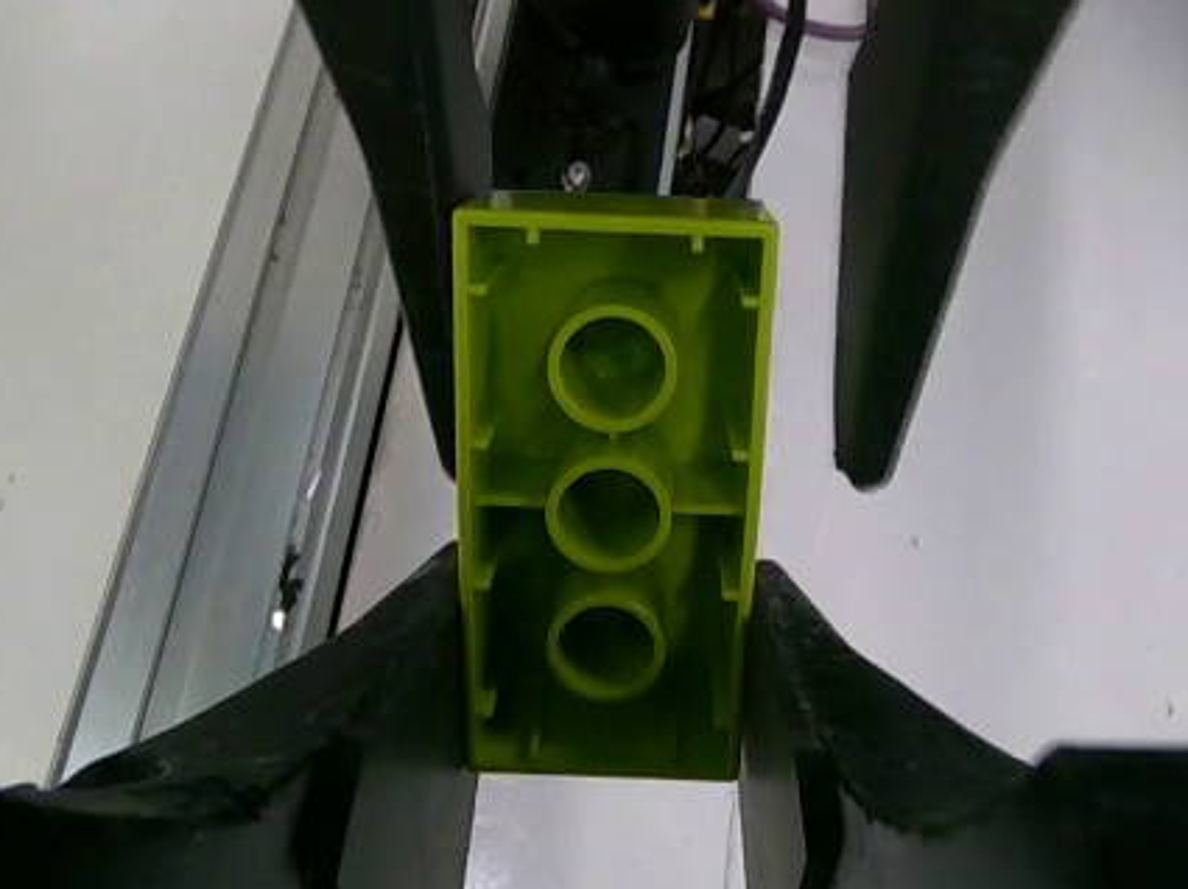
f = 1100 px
1. Measure the width of the green brick seen at 613,317 from the image.
a. 17 mm
b. 33 mm
c. 122 mm
d. 63 mm
b
2. Along whichever side is longest, how long is the green brick seen at 613,317?
a. 67 mm
b. 35 mm
c. 19 mm
d. 10 mm
a
